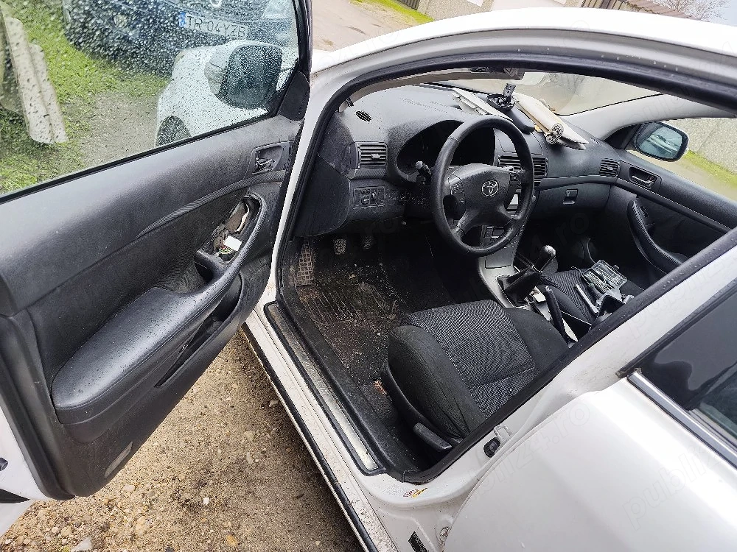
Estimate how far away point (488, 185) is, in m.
1.302
